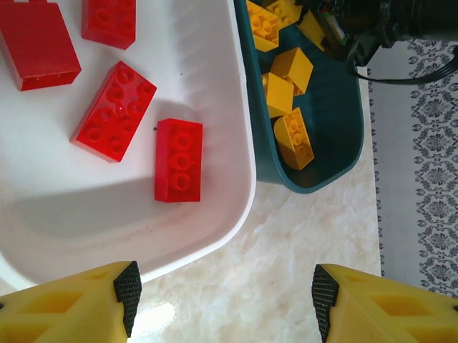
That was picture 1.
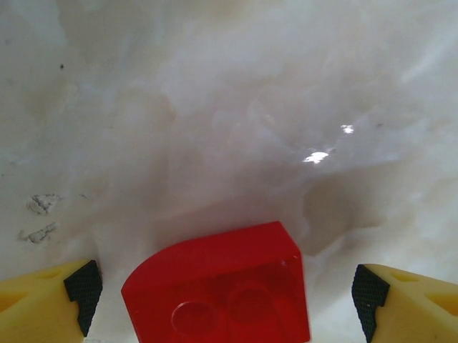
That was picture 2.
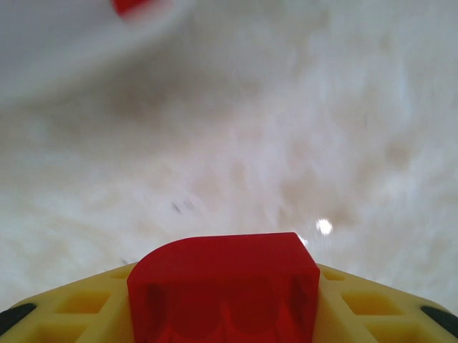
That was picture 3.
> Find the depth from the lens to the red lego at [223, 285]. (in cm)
6.8 cm
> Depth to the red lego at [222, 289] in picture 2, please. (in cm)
7.5 cm
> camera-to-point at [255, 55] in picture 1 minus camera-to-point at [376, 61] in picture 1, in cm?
-32.2 cm
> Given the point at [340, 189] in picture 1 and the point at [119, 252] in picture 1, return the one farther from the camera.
the point at [340, 189] in picture 1
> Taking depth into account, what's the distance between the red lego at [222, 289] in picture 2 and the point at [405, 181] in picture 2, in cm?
7.4 cm
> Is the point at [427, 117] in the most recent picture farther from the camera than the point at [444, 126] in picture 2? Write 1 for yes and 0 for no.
1
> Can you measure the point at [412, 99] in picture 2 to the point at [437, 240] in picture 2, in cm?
5.7 cm
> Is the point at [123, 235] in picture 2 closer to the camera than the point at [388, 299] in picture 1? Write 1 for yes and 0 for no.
0
